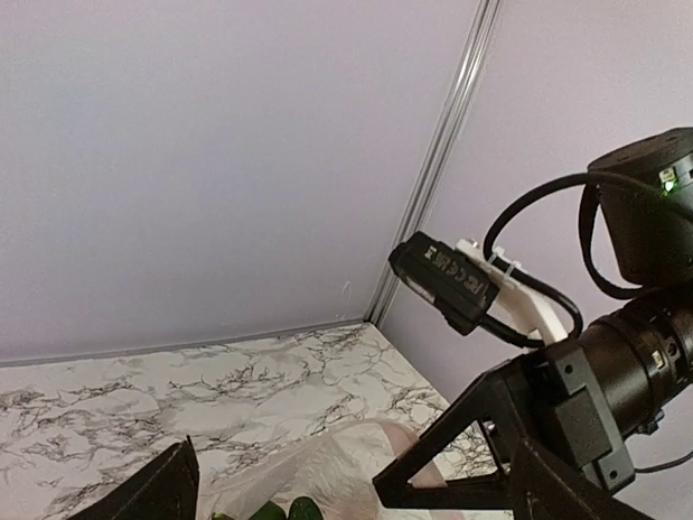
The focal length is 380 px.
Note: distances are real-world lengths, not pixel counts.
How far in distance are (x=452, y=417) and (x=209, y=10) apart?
19.91 inches

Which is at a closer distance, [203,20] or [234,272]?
[203,20]

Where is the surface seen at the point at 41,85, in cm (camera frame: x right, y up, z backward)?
(-36.3, 21.1, -31.8)

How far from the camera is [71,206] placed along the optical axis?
1.347ft

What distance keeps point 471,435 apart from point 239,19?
29.79 inches

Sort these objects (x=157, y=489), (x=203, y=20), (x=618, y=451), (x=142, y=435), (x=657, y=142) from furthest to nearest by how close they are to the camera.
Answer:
(x=142, y=435) → (x=203, y=20) → (x=657, y=142) → (x=618, y=451) → (x=157, y=489)

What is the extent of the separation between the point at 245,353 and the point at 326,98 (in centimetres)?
45.0

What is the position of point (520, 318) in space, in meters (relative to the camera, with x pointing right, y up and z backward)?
(0.080, -0.027, -0.160)

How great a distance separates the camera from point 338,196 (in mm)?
664

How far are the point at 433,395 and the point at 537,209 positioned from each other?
1.293 feet

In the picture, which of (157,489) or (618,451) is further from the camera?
(618,451)

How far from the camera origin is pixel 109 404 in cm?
44.2

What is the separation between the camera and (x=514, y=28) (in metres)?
0.577

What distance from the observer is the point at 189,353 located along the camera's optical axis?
0.592 meters

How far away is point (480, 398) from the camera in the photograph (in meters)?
0.144

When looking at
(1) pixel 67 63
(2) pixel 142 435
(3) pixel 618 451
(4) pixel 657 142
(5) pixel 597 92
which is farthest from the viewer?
(5) pixel 597 92

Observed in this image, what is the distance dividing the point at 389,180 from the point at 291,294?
0.285 meters

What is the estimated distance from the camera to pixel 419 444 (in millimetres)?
156

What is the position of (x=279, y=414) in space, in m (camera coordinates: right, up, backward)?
(-0.104, -0.236, -0.542)

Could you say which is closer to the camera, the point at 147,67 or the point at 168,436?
the point at 147,67

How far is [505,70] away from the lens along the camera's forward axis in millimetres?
606

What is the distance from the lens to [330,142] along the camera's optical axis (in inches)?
23.53

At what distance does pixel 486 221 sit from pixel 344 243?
0.896 feet
